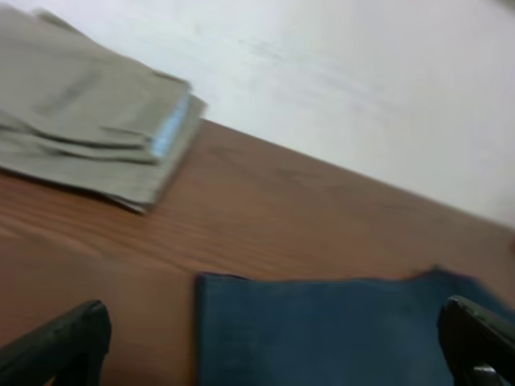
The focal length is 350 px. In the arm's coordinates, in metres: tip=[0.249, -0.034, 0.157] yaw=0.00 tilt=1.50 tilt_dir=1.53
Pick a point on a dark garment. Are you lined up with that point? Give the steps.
Dark garment: at (290, 332)
Going straight down, the gripper lands: below the picture
Offset right in the picture ≈ 0.091 m
Offset up in the picture ≈ 0.132 m
Picture right, in the arm's axes = (cos(yaw), sin(yaw)) = (cos(0.00), sin(0.00)) = (1.000, 0.000)
Picture up, in the arm's axes = (-sin(yaw), cos(yaw)) = (0.000, 1.000)
Move = offset right × picture right + offset up × picture up = 0.091 × (1.000, 0.000) + 0.132 × (0.000, 1.000) = (0.091, 0.132) m
Goal = tip + move = (0.249, -0.034) + (0.091, 0.132) = (0.340, 0.098) m
Distance to move = √(0.091² + 0.132²) = 0.160 m
Lined up (within 0.02 m)? 0.160 ≥ 0.02, so no
